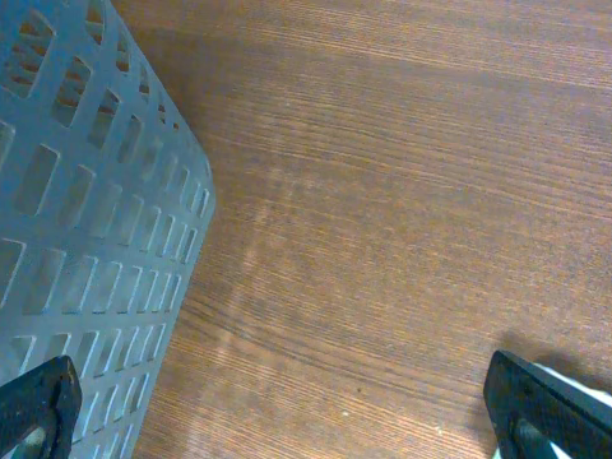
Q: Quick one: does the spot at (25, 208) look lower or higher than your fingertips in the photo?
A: higher
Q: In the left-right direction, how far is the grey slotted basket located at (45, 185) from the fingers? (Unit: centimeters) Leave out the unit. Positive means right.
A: -9
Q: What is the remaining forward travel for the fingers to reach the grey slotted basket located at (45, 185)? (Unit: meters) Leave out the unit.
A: 0.08
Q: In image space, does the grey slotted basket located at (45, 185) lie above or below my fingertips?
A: above
